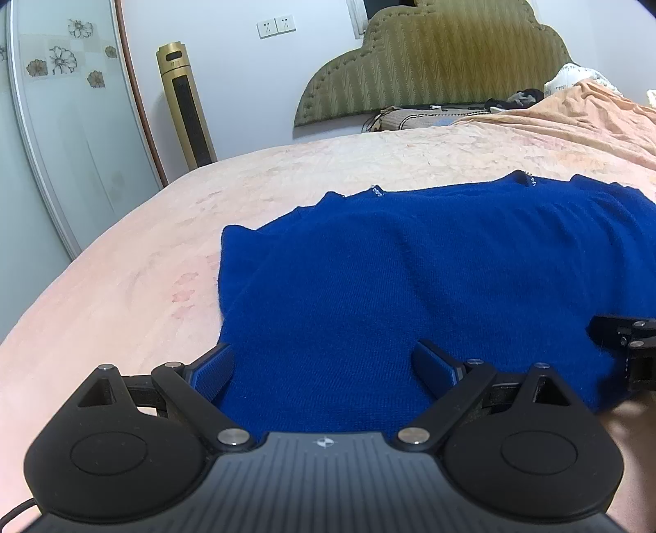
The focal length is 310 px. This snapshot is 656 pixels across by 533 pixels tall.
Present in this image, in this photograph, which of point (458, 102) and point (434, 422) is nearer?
point (434, 422)

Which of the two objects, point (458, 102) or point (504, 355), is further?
point (458, 102)

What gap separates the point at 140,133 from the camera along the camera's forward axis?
46.56 inches

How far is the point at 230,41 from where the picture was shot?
1076 mm

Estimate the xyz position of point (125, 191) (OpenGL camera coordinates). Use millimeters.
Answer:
(-829, 342, -1049)

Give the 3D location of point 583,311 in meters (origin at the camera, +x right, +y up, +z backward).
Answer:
(0.149, -0.022, -0.127)

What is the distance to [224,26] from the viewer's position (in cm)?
103.0

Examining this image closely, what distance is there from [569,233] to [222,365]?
0.241m

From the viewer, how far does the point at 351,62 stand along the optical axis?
1.164m

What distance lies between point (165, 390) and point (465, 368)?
97 millimetres

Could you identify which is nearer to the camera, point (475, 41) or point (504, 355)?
point (504, 355)

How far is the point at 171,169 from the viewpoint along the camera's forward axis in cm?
136.7

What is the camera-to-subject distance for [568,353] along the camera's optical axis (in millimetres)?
110

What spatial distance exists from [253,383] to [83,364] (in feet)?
0.522

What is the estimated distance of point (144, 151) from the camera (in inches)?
48.26

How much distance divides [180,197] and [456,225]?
0.481 metres

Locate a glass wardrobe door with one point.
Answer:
[53, 122]

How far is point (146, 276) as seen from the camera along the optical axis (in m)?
0.270
